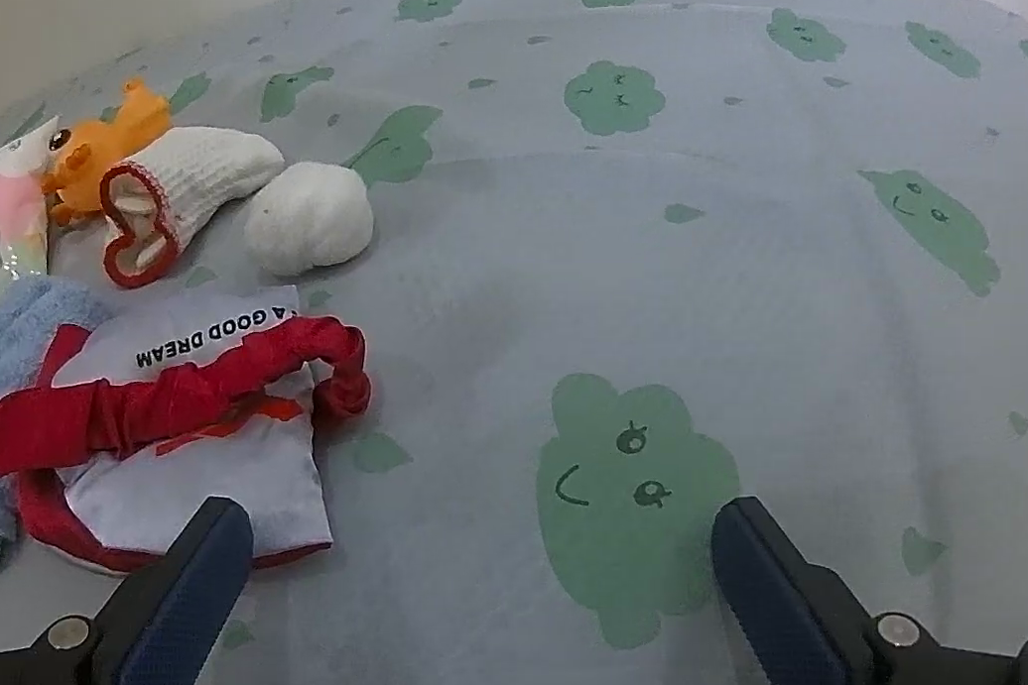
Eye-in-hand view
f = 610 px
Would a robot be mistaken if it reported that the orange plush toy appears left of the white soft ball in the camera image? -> no
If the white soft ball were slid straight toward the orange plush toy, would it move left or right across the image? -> left
